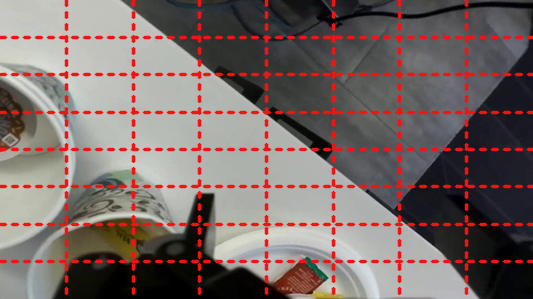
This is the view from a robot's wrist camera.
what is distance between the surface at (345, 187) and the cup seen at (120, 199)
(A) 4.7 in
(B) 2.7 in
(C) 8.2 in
(C)
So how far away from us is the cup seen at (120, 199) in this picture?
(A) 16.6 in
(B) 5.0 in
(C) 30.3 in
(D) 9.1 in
(D)
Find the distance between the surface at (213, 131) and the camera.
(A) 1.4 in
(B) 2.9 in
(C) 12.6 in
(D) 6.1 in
(C)
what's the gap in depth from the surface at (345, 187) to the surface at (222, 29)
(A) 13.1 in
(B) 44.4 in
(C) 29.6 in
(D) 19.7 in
(C)
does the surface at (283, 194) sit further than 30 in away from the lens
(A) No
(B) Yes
(A)
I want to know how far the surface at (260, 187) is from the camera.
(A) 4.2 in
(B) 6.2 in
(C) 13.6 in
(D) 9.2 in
(C)
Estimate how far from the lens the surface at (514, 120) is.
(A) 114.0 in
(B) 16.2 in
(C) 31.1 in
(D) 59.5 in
(D)
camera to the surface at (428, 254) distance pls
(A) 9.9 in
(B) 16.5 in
(B)
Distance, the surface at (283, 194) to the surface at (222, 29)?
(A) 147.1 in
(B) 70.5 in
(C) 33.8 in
(C)
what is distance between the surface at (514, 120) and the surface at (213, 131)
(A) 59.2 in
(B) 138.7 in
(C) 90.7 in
(A)
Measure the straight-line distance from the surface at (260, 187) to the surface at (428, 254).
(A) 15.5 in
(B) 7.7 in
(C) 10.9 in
(B)
